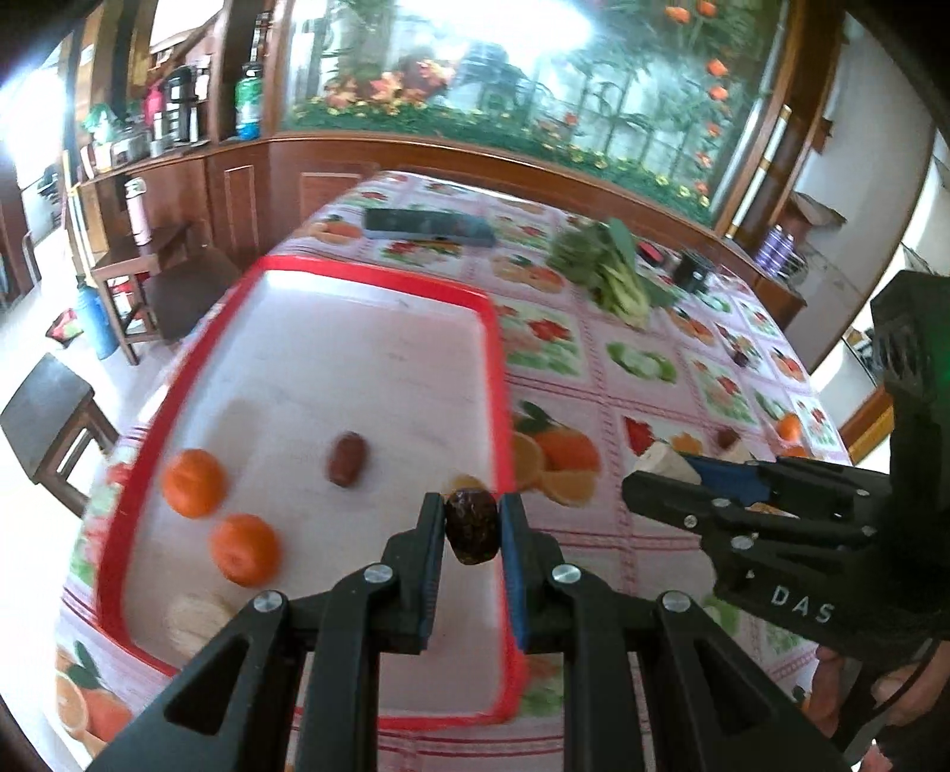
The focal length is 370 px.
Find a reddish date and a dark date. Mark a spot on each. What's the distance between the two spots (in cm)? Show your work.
Reddish date: pixel (347, 459), depth ≈ 18.1 cm
Dark date: pixel (471, 526), depth ≈ 10.8 cm
Gap in the image plane ≈ 6.5 cm
Depth gap = 18.1 - 10.8 = 7.3 cm
Straight-line distance = sqrt(gap in the image plane^2 + depth gap^2) = sqrt(6.5^2 + 7.3^2) = 9.8 cm
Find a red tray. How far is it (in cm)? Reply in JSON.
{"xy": [496, 380], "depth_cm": 23.5}
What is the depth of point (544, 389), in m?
0.278
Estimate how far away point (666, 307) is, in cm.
43.2
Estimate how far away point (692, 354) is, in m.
0.373
